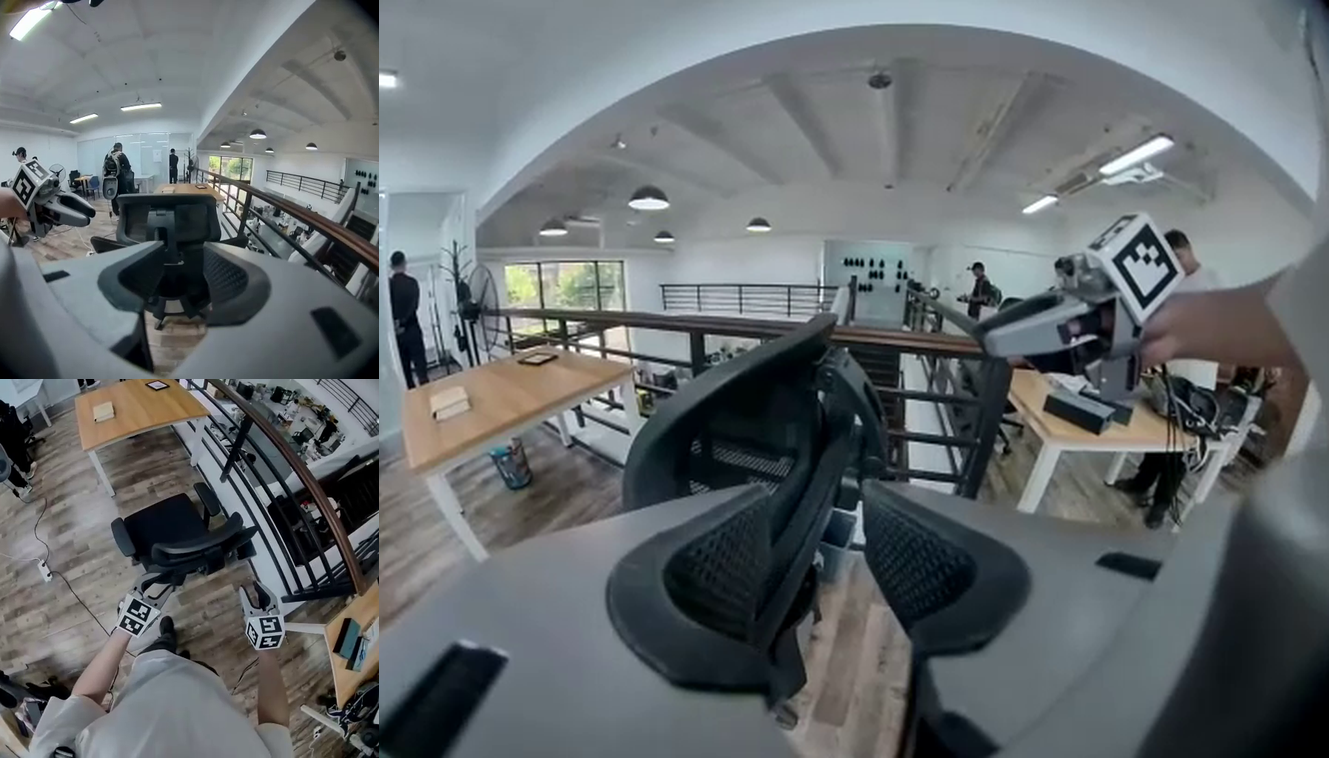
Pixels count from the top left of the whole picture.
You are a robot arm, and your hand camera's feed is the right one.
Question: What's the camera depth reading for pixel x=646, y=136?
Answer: 2.57m

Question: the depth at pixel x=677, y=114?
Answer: 2.34m

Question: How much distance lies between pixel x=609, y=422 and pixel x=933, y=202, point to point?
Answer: 7.23m

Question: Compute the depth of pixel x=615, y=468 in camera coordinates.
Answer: 1.38m

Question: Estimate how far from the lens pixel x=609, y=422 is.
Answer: 1.45m

